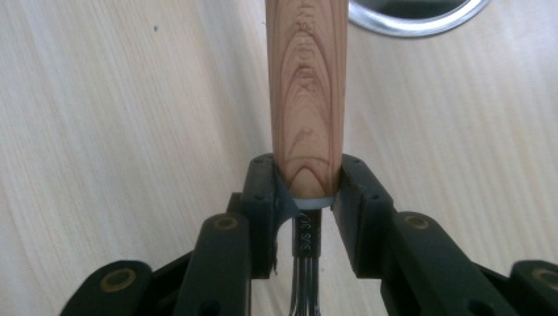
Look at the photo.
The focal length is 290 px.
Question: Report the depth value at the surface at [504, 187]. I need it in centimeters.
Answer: That's 17.6 cm.

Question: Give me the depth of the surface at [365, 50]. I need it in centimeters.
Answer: It's roughly 16.2 cm from the lens.

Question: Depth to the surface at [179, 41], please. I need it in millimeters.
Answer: Looks like 149 mm.

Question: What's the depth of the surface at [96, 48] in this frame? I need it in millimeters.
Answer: Maybe 144 mm.

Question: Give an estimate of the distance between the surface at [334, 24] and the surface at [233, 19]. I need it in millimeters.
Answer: I get 93 mm.

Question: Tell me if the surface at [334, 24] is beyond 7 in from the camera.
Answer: No.

